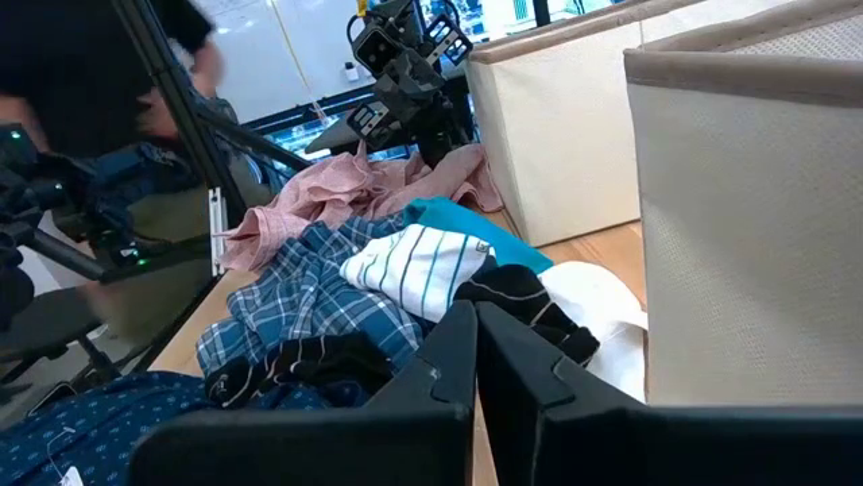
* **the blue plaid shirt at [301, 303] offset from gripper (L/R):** left by 13.3 centimetres
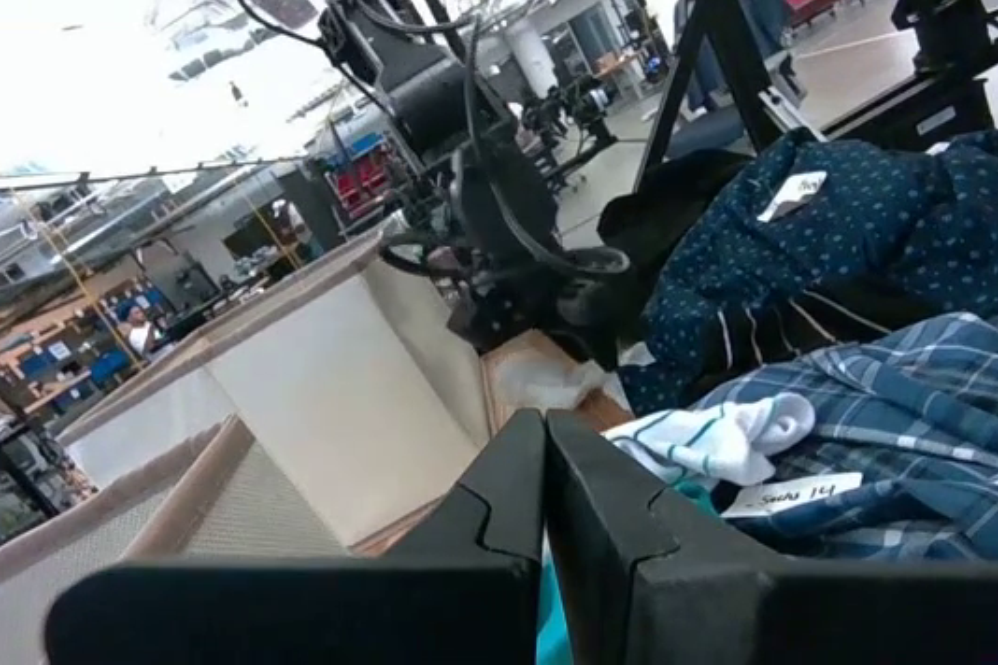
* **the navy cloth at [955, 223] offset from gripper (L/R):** right by 25.6 centimetres
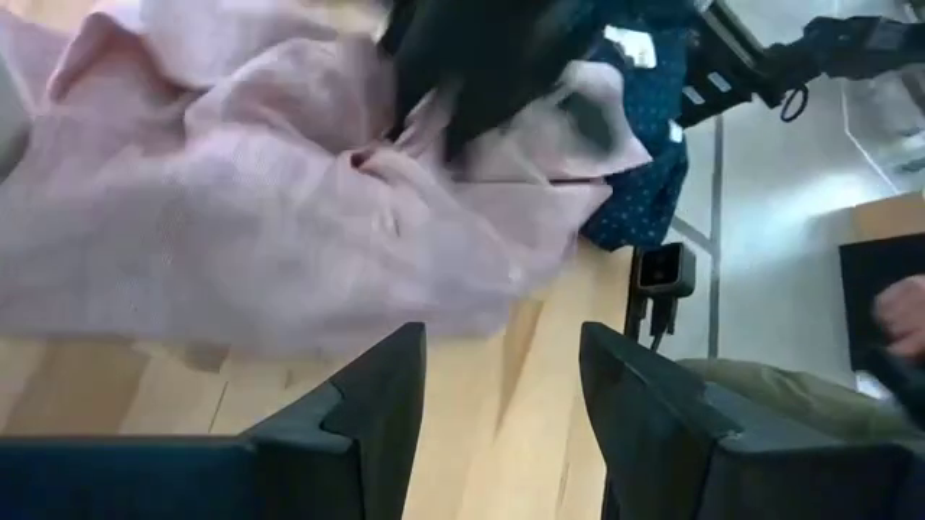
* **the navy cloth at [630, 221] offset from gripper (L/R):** right by 13.2 centimetres
